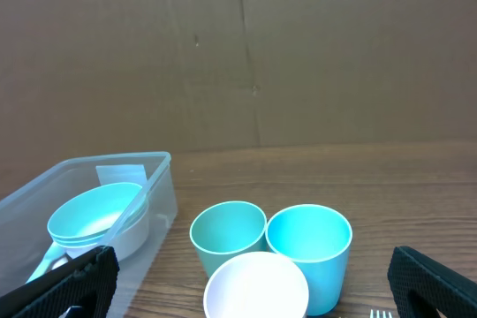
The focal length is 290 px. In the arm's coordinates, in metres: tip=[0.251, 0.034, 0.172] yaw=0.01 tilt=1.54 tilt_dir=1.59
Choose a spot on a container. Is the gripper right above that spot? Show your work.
Container: at (11, 241)
Spot straight below the gripper: below the picture
Error right in the picture: about -0.317 m
Error up in the picture: about 0.196 m
Picture right, in the arm's axes = (cos(yaw), sin(yaw)) = (cos(0.01), sin(0.01)) = (1.000, 0.010)
Picture up, in the arm's axes = (-sin(yaw), cos(yaw)) = (-0.010, 1.000)
Move = error right * picture right + error up * picture up = -0.317 * (1.000, 0.010) + 0.196 * (-0.010, 1.000) = (-0.319, 0.193) m
Goal = tip + move = (0.251, 0.034) + (-0.319, 0.193) = (-0.068, 0.227) m
Length of the move = sqrt((-0.319)^2 + 0.193^2) = 0.373 m
Lined up (within 0.02 m)? 0.373 >= 0.02, so no
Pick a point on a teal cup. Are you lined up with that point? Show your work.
Teal cup: at (309, 230)
Spot straight below the gripper: below the picture
Error right in the picture: about 0.045 m
Error up in the picture: about 0.160 m
Picture right, in the arm's axes = (cos(yaw), sin(yaw)) = (cos(0.01), sin(0.01)) = (1.000, 0.010)
Picture up, in the arm's axes = (-sin(yaw), cos(yaw)) = (-0.010, 1.000)
Move = error right * picture right + error up * picture up = 0.045 * (1.000, 0.010) + 0.160 * (-0.010, 1.000) = (0.043, 0.160) m
Goal = tip + move = (0.251, 0.034) + (0.043, 0.160) = (0.294, 0.194) m
Length of the move = sqrt(0.043^2 + 0.160^2) = 0.166 m
Lined up (within 0.02 m)? 0.166 >= 0.02, so no
